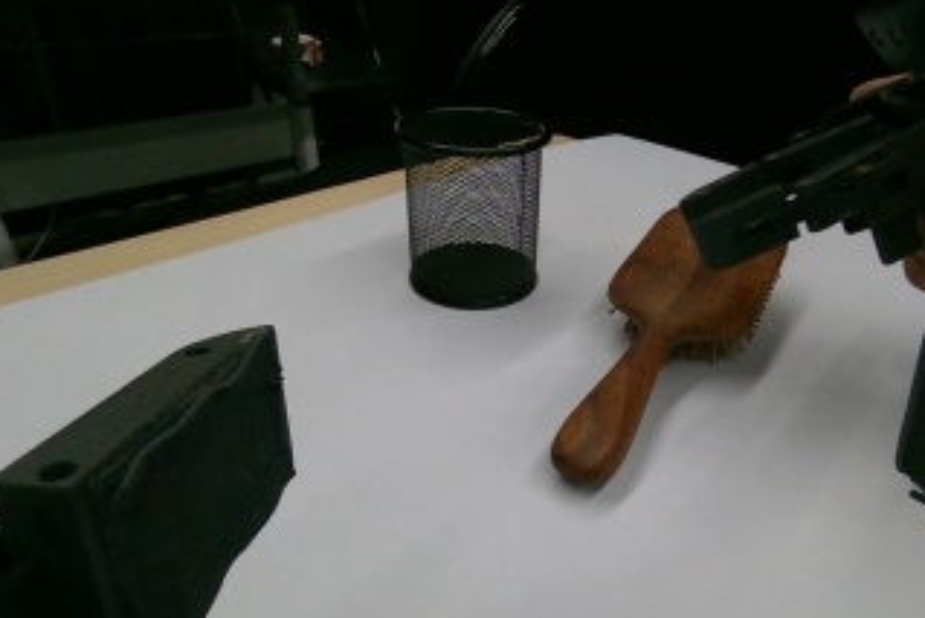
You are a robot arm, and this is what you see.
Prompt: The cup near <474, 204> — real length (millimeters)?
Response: About 129 mm

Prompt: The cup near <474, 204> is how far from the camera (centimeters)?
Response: About 34.8 cm

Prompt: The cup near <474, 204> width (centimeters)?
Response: About 7.6 cm

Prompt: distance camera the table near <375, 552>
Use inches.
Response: About 9.2 in

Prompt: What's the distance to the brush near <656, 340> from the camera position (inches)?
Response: About 12.3 in

